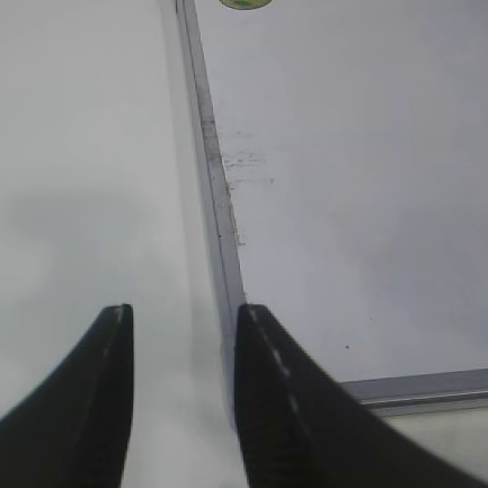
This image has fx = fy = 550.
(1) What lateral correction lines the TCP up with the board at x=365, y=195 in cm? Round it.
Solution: Right: 13 centimetres.
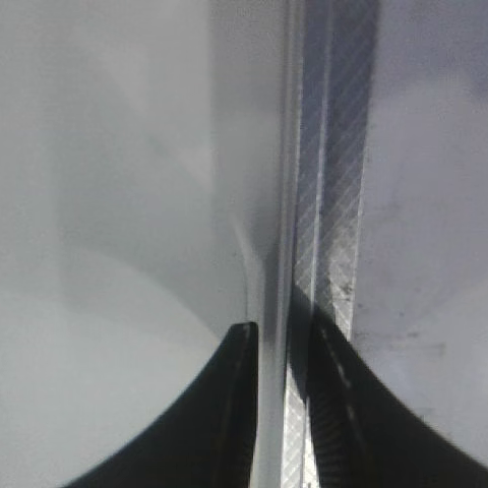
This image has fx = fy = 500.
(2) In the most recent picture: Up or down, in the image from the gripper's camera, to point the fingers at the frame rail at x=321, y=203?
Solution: Up.
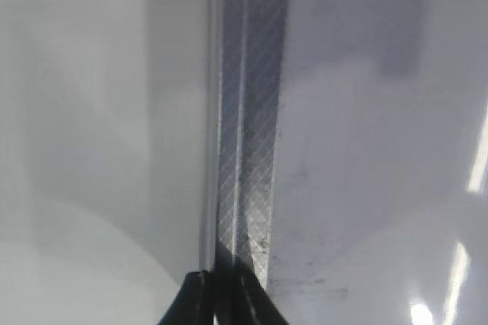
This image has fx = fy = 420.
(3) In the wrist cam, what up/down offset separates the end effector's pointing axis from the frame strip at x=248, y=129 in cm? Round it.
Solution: Up: 5 centimetres.
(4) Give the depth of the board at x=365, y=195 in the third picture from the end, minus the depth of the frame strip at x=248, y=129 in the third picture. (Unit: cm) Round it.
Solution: 28 centimetres.
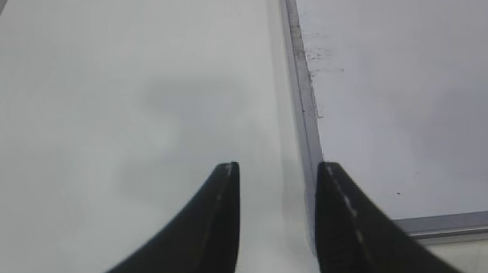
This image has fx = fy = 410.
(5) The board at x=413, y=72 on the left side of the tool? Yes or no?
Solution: No.
